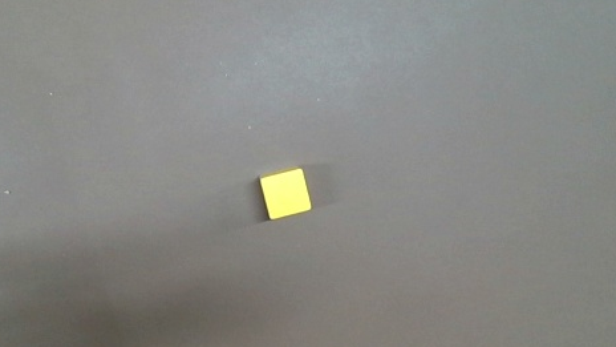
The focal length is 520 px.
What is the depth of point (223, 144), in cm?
63.8
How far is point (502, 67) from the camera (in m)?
0.622
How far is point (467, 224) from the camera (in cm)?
65.4
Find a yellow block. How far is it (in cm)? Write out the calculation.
Location: (286, 189)
Endpoints: (280, 171), (291, 214)
Size in the image = sqrt((291 - 280)**2 + (214 - 171)**2) = 44 px
Physical size ~ 5.2 cm
Distance = focal length * physical size / size in the image = 520 * 5.2 / 44 = 61.5 cm
